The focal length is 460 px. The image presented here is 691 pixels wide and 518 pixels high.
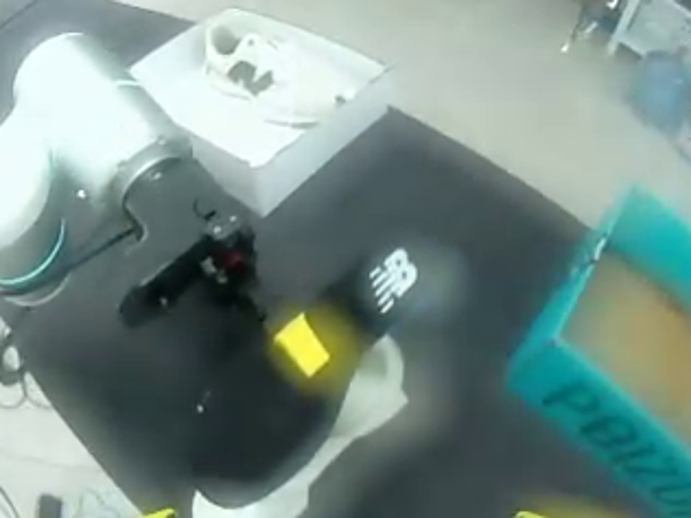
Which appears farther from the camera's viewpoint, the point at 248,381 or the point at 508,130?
the point at 508,130

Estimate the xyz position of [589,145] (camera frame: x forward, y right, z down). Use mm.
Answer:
(1896, 1109, -578)

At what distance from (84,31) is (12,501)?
1.443 meters

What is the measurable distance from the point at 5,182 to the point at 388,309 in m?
0.326

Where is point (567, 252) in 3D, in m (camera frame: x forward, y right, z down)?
(0.634, 0.328, -0.021)

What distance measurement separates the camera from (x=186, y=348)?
21.93 inches

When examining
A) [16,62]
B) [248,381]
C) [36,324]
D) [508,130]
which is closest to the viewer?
[248,381]

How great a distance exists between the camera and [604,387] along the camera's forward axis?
15.25 inches

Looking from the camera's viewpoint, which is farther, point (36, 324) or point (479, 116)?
point (479, 116)

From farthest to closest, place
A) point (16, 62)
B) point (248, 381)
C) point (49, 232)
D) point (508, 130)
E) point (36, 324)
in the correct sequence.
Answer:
point (508, 130), point (16, 62), point (36, 324), point (49, 232), point (248, 381)

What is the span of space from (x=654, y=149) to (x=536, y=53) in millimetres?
824

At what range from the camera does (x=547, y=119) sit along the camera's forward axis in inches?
77.48

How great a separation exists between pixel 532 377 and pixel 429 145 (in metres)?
0.410

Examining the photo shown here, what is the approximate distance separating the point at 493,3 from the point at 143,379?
2.964 metres

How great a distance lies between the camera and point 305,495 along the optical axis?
1.498 ft

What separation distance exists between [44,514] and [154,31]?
139.0cm

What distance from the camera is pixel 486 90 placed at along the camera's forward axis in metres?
2.050

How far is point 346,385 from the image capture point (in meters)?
0.324

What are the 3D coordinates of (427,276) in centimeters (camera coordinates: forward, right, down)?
(60.8, 10.8, 2.2)

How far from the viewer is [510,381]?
516 mm

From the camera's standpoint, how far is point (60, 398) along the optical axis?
1.708ft

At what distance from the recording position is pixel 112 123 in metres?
0.316

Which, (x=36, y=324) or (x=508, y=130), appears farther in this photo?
(x=508, y=130)
